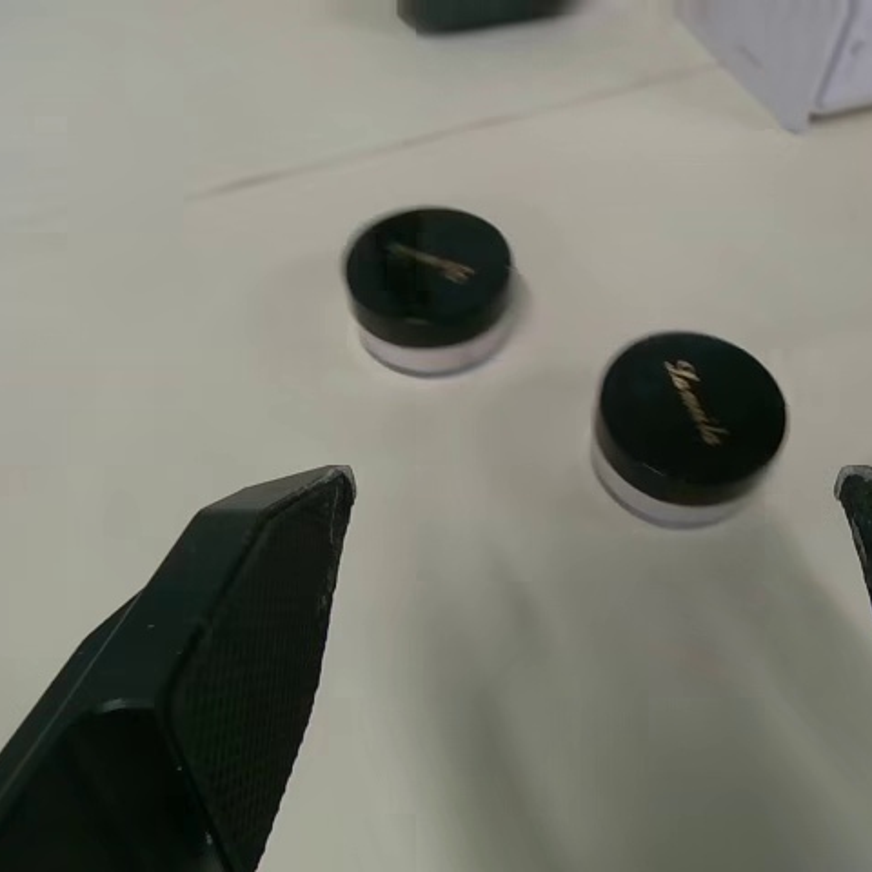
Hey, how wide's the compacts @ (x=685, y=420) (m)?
approx. 0.051 m
